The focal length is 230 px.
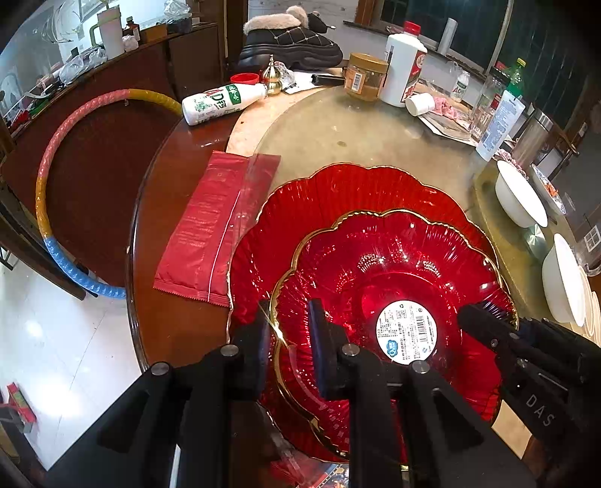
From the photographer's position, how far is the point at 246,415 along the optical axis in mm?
140

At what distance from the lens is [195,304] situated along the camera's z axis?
182 millimetres

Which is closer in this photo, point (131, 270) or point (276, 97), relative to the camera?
point (131, 270)

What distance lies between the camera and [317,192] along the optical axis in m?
0.155

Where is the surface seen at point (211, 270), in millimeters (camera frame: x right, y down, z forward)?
(-67, 22, 190)

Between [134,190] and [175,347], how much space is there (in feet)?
3.211

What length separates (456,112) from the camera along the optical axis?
0.377 meters

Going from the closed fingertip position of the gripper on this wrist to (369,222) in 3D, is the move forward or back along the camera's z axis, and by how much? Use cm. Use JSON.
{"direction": "forward", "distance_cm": 2.6}

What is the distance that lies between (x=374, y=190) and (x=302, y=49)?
45.9cm

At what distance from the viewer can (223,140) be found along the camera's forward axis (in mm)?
298

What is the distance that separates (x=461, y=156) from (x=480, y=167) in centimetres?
5.2

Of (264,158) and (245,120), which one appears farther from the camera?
(245,120)

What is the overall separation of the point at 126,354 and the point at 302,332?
1.072 m

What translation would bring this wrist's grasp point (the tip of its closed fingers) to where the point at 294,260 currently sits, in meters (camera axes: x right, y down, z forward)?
(0.003, -0.026, 0.002)

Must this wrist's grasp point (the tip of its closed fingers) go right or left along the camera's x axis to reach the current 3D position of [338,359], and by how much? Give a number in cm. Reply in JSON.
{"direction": "right", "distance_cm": 1.8}

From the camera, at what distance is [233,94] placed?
299mm

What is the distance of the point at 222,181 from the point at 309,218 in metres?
0.131

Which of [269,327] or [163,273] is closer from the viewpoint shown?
[269,327]

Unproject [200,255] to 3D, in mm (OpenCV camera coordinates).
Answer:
(-78, 8, 195)

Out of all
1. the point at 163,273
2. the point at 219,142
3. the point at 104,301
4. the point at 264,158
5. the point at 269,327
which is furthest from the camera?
the point at 104,301

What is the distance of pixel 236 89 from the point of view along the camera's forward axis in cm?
29.9

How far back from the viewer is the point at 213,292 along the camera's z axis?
0.604 feet

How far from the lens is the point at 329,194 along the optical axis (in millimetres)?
158

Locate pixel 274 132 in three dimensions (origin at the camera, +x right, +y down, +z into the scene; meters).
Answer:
(-0.021, -0.161, 0.302)

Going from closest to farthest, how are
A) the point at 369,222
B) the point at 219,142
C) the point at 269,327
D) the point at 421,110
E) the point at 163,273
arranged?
the point at 269,327
the point at 369,222
the point at 163,273
the point at 219,142
the point at 421,110

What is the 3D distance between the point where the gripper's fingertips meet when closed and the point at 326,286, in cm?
2.9

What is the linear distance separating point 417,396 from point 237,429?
15.0 centimetres
